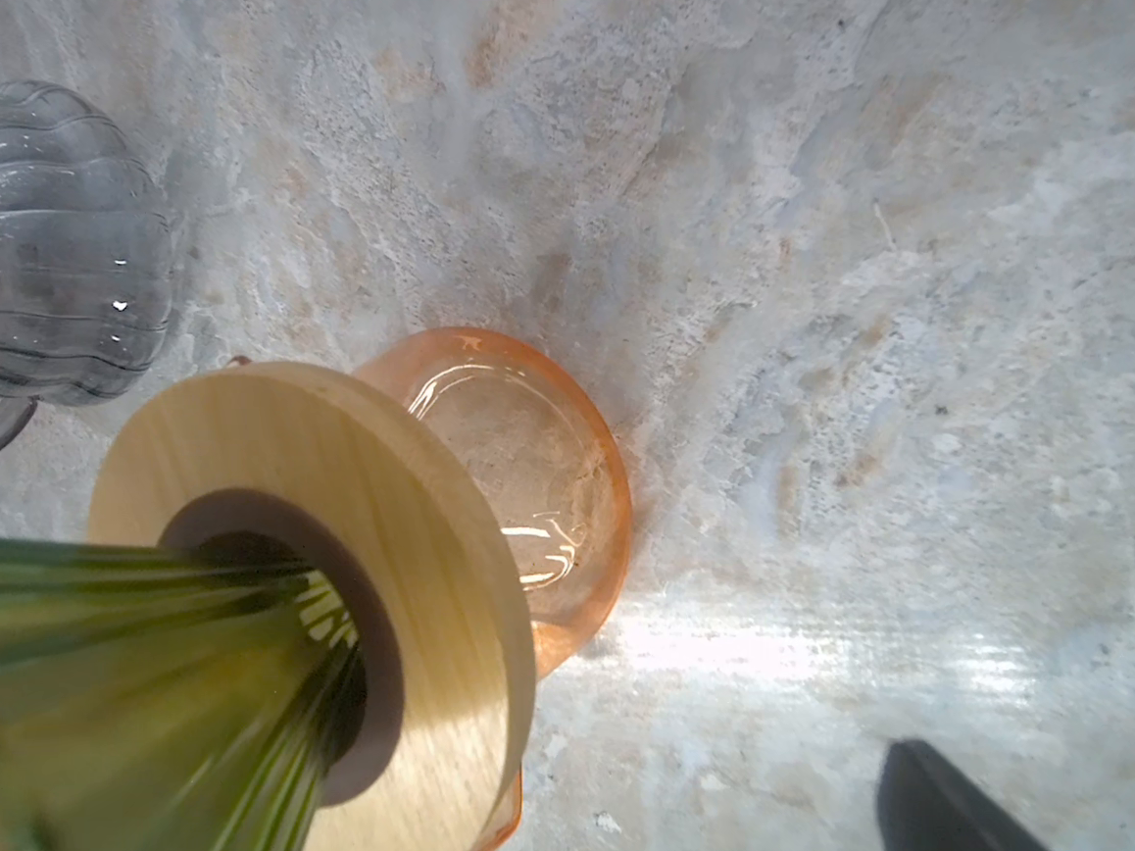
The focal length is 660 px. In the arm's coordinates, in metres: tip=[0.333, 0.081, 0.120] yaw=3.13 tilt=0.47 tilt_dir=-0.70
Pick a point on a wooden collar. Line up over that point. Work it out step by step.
Wooden collar: pixel (435, 526)
Going straight down, the gripper lands at: (702, 517)
Error right in the picture ≈ -0.026 m
Error up in the picture ≈ 0.029 m
Picture right, in the arm's axes = (cos(yaw), sin(yaw)) = (cos(3.13), sin(3.13)) = (-1.000, 0.012)
Picture up, in the arm's axes = (-sin(yaw), cos(yaw)) = (-0.012, -1.000)
Move = error right × picture right + error up × picture up = -0.026 × (-1.000, 0.012) + 0.029 × (-0.012, -1.000) = (0.026, -0.029) m
Goal = tip + move = (0.333, 0.081) + (0.026, -0.029) = (0.359, 0.052) m
Length of the move = √(0.026² + (-0.029)²) = 0.039 m
Lined up already (within 0.02 m)? 0.039 ≥ 0.02, so no
